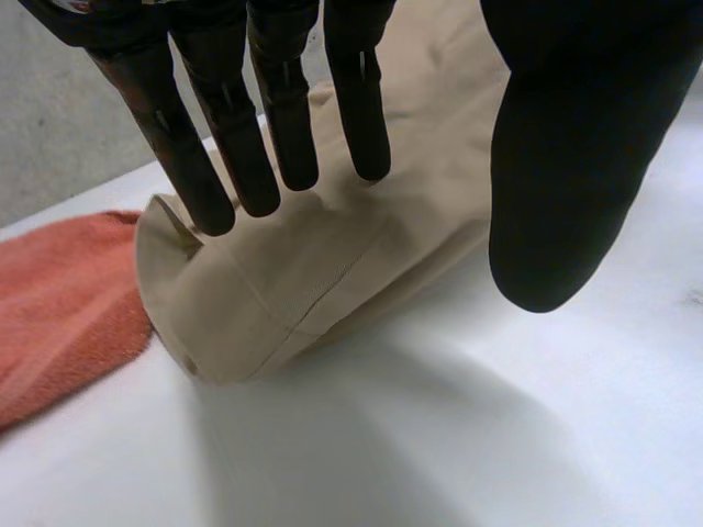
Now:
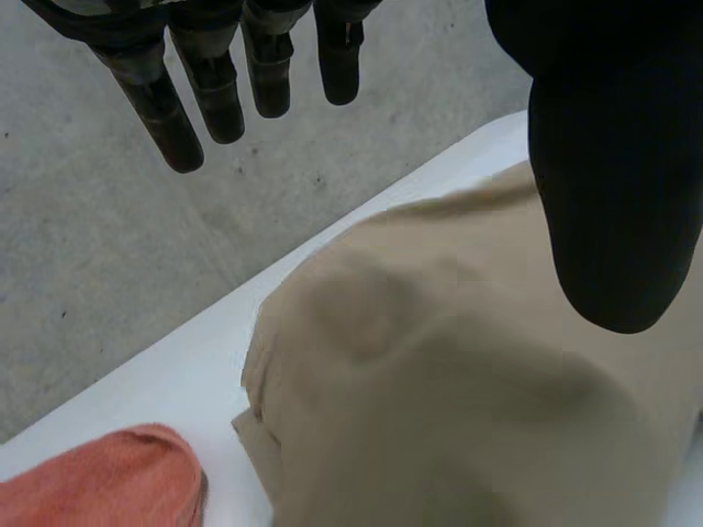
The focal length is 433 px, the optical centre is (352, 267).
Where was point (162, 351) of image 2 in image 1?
[139, 176]
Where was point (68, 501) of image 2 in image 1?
[58, 257]
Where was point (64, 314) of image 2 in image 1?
[41, 122]
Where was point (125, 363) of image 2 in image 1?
[102, 185]
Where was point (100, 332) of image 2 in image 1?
[78, 148]
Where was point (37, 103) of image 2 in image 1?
out of view
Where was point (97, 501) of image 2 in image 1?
[83, 260]
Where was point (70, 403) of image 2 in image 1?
[47, 211]
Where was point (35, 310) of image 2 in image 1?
[11, 111]
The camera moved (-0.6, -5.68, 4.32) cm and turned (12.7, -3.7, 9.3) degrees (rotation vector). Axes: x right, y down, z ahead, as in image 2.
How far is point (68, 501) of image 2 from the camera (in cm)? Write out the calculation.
Same point in image 1: (58, 257)
Lens distortion: small
Corrected for the turn = (58, 257) rotated by (-12.7, 3.7, -9.3) degrees = (99, 398)
Parallax in y = 398 - 501 = -103 px
Pixels from centre = 398 - 267 = 131 px
Depth = (focal length * move down - pixels from centre * move ahead) / parallax = (433 * (-5.68) - 131 * 4.32) / (-103) = (-2459.44 - 565.92) / (-103) = -3025.36 / (-103) = 29.4 cm
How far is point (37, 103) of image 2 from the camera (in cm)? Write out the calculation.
Same point in image 1: out of view, so can't triangulate
Estimated depth ~ 53.2 cm
